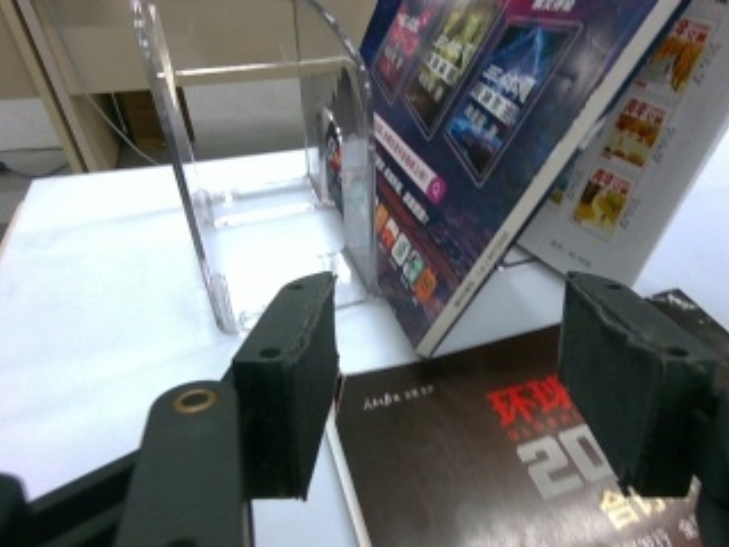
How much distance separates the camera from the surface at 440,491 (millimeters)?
approximately 183 millimeters
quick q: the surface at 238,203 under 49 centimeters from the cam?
yes
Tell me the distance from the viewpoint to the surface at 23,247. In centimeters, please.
approximately 31.0 centimeters
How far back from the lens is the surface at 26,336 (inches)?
approximately 10.0 inches
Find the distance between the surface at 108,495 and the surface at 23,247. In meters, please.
approximately 0.301 meters
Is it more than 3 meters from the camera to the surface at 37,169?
no
